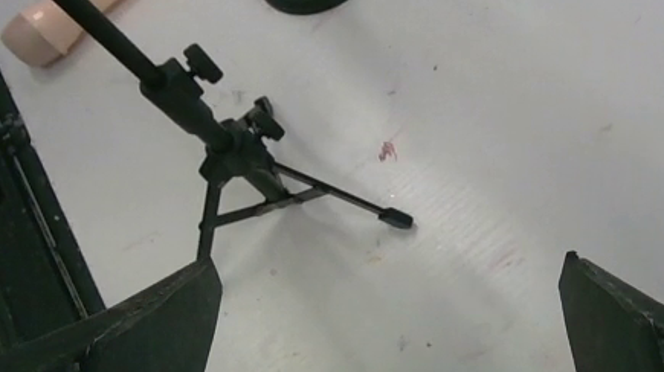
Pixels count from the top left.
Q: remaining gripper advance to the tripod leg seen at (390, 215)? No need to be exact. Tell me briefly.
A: 7 inches forward.
